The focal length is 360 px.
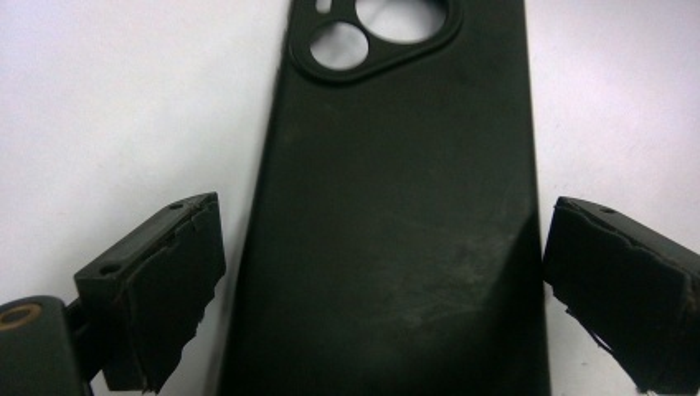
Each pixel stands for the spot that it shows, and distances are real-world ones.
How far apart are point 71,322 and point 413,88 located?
0.09 meters

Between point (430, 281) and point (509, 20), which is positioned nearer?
point (430, 281)

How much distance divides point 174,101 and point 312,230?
0.07m

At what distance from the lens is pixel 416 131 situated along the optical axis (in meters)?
0.10

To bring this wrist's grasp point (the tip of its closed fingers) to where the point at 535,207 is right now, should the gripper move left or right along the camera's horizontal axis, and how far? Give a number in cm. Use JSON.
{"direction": "right", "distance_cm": 3.8}

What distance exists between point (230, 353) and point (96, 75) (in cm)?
9.9

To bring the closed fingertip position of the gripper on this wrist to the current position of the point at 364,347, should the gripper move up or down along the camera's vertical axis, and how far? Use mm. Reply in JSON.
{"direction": "down", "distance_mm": 27}

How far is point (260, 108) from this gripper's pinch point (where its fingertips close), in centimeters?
5.3

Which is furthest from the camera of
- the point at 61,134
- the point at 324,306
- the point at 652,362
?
the point at 61,134

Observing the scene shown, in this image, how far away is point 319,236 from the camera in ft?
0.29

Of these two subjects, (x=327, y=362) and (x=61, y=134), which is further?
(x=61, y=134)

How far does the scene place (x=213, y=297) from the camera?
3.52 inches

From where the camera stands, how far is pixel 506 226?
0.295 ft

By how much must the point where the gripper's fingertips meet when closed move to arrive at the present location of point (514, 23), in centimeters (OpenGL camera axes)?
(4.4, 6.5, -0.3)

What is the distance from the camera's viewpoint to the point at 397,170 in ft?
0.30

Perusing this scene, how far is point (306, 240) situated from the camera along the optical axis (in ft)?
0.29

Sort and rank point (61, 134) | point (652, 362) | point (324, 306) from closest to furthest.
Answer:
1. point (652, 362)
2. point (324, 306)
3. point (61, 134)

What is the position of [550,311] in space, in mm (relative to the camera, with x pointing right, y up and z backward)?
(50, -28, -88)

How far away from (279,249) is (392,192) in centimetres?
3.2

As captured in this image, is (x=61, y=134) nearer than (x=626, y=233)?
No

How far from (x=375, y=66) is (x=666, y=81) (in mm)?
102

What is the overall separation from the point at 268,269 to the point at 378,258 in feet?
0.09

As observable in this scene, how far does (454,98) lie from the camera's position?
9.8 centimetres

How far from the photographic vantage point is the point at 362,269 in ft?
0.29

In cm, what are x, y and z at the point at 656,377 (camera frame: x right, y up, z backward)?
(5.2, -3.0, -6.1)

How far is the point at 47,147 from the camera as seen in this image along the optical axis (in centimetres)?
10.7

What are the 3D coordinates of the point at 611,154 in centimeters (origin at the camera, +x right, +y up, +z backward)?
(8.3, 1.4, -11.2)
